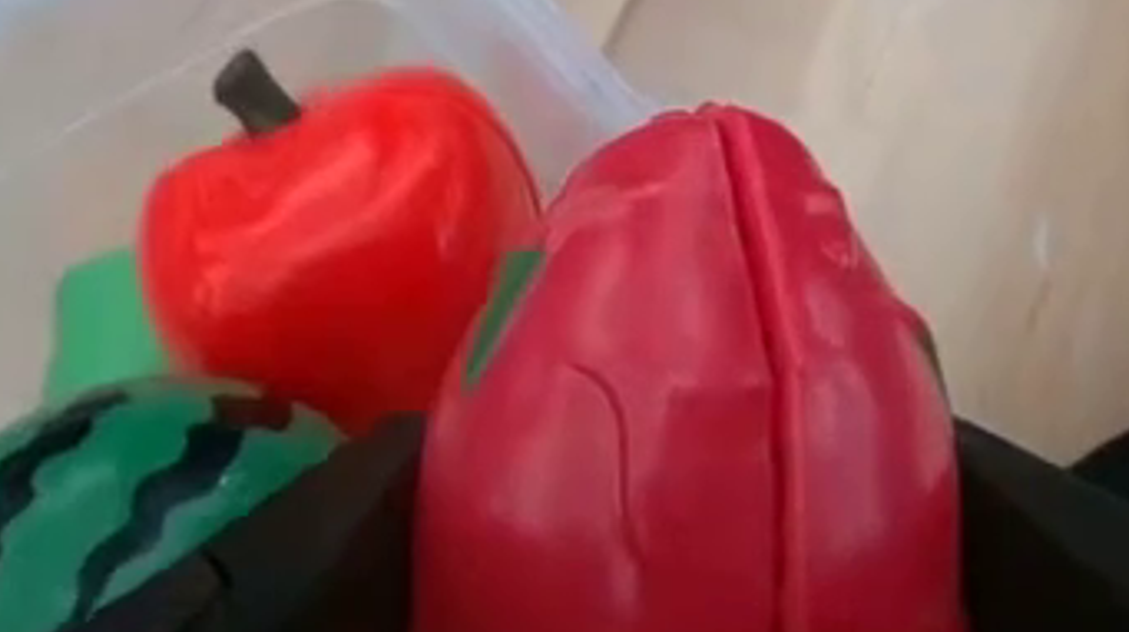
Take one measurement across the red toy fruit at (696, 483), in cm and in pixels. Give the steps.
Actual size: about 4.3 cm
Endpoints: (422, 483), (955, 483)
Size in the image = 955 - 422 = 533 px
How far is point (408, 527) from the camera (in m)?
0.087
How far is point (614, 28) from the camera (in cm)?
24.5
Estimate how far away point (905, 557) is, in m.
0.080
